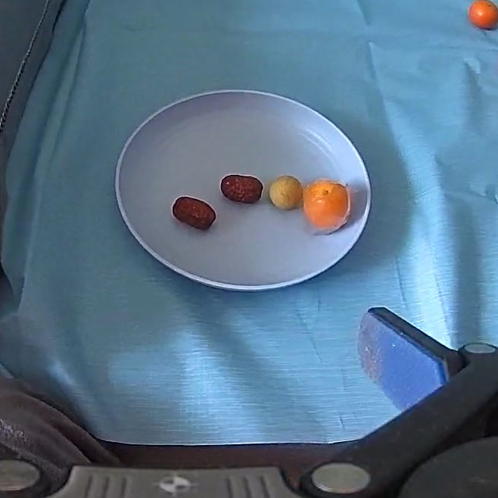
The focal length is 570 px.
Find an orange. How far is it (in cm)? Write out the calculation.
Location: (328, 200)
Endpoints: (326, 179), (326, 231)
Size in pixels = 231 − 179 = 52 px
Actual size ≈ 3.8 cm
Distance = focal length × actual size / size in pixels = 570 × 3.8 / 52 = 41.7 cm
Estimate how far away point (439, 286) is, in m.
0.384
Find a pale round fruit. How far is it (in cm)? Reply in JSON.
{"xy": [285, 191], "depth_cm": 42.8}
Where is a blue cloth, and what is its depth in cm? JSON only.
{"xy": [491, 238], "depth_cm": 41.2}
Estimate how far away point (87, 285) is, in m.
0.393
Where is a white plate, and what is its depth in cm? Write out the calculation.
Location: (201, 139)
Endpoints: (116, 190), (369, 190)
Size in pixels = 369 − 116 = 253 px
Actual size ≈ 19.8 cm
Distance = focal length × actual size / size in pixels = 570 × 19.8 / 253 = 44.6 cm
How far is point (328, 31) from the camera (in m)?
0.591
